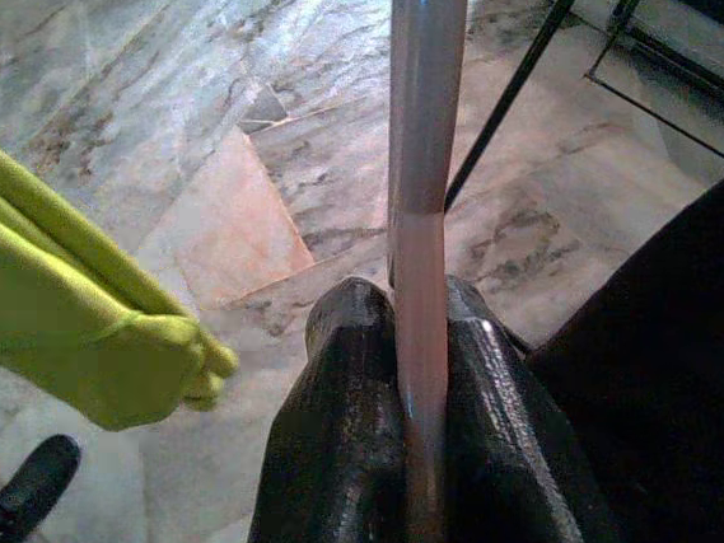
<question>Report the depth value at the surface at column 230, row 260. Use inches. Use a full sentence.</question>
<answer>The surface at column 230, row 260 appears at a camera distance of 32.2 in.</answer>
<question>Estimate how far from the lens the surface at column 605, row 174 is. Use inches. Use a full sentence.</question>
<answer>Looking through the camera, the surface at column 605, row 174 is about 36.8 in away.</answer>
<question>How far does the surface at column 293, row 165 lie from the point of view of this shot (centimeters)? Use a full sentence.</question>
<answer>The surface at column 293, row 165 is at a depth of 89.9 cm.</answer>
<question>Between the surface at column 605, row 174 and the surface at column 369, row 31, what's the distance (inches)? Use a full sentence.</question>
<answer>The real-world distance between the surface at column 605, row 174 and the surface at column 369, row 31 is approximately 21.4 in.</answer>
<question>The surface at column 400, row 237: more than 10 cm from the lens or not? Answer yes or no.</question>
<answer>no</answer>
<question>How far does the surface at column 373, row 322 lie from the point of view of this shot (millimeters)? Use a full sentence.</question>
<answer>Looking through the camera, the surface at column 373, row 322 is about 71 mm away.</answer>
